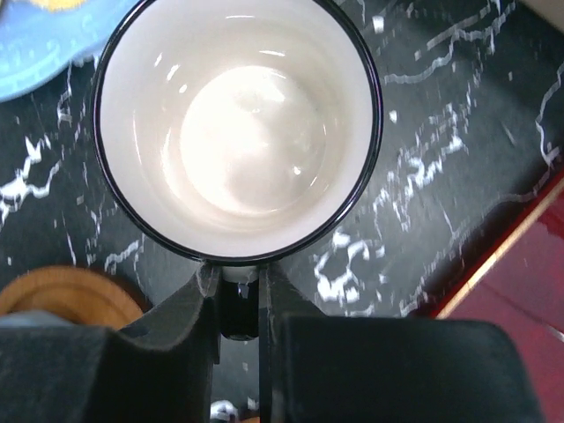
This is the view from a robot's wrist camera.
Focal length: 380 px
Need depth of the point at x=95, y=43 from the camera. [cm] Approx. 19.3 cm
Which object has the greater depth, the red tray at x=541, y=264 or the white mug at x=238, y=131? The red tray
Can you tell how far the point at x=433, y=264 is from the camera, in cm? Approx. 22.3 cm
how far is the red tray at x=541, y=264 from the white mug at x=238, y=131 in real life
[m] Approx. 0.192 m
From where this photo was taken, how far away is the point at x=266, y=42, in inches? Approx. 4.8 in
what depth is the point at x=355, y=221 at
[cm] Approx. 22.0 cm
